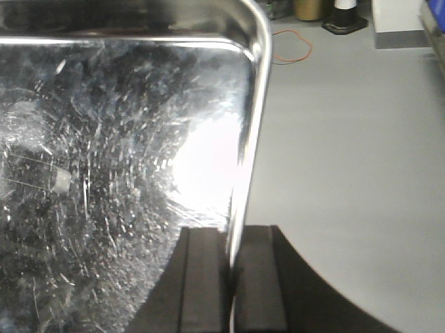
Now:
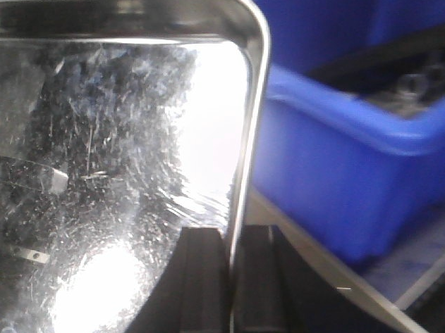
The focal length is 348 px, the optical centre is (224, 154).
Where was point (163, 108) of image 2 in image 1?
[164, 107]
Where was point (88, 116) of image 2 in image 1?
[90, 115]
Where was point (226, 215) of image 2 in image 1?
[226, 215]
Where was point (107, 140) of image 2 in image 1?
[108, 139]
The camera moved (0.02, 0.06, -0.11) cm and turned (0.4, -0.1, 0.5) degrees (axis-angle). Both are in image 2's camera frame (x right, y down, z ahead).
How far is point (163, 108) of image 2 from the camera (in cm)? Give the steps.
In image 1: (164, 107)
Lens distortion: small
With the camera's turn undone = (164, 107) rotated by (-0.4, 0.1, -0.5) degrees = (164, 110)
Parallax in y = 110 - 108 = 2 px, too small to triangulate
Depth by eye: about 15.4 cm
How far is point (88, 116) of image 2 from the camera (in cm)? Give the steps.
In image 1: (90, 115)
Lens distortion: small
With the camera's turn undone = (90, 115) rotated by (-0.4, 0.1, -0.5) degrees = (90, 119)
Parallax in y = 119 - 116 = 3 px, too small to triangulate
Depth by eye: about 15.9 cm
